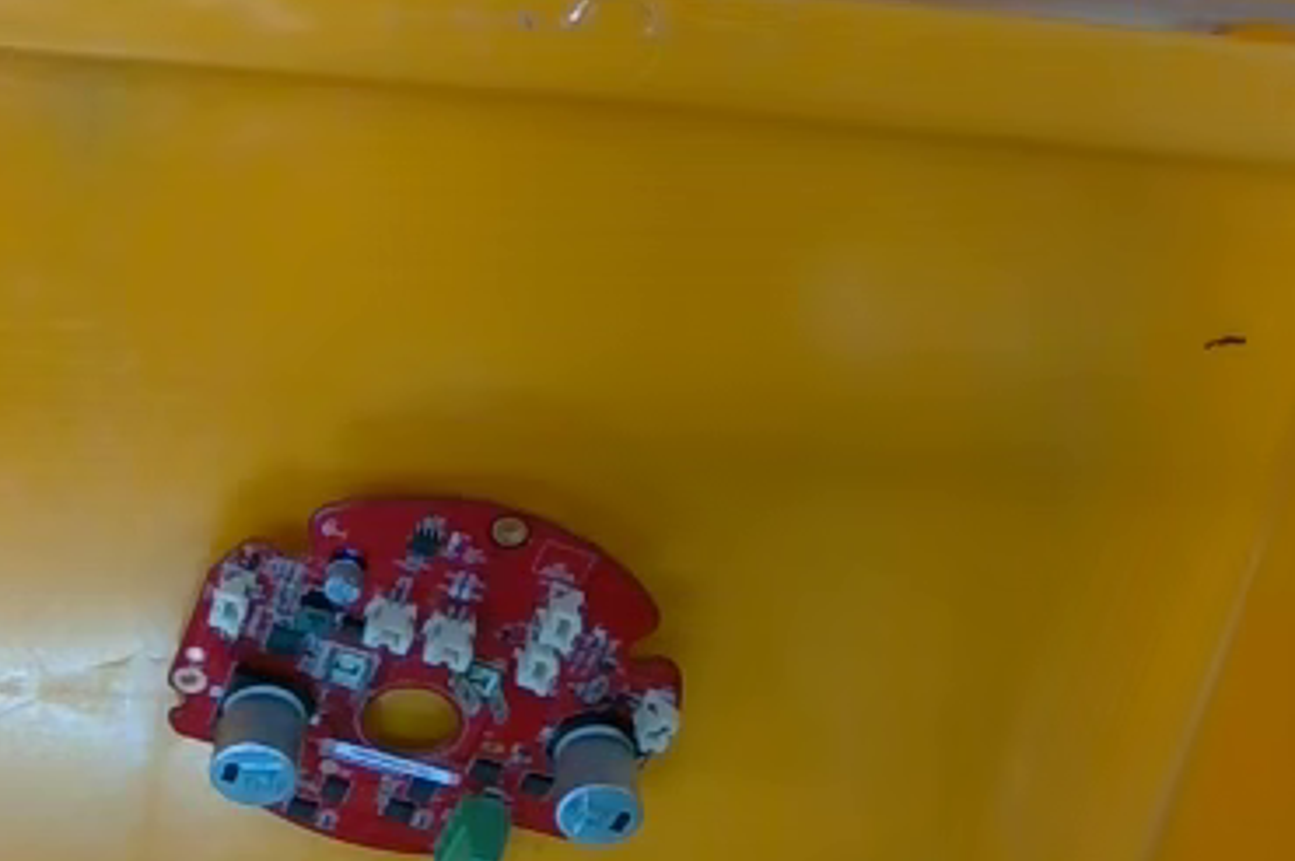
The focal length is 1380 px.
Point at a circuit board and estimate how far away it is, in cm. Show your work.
Pixel: (502, 635)
Endpoints: (176, 660), (679, 692)
Span in pixels = sqrt((679 - 176)**2 + (692 - 660)**2) = 504 px
Actual span ~ 9.2 cm
Depth = focal length * actual span / span in pixels = 1380 * 9.2 / 504 = 25.2 cm
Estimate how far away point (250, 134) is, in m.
0.223
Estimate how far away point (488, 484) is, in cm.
24.8
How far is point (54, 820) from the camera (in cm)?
26.9
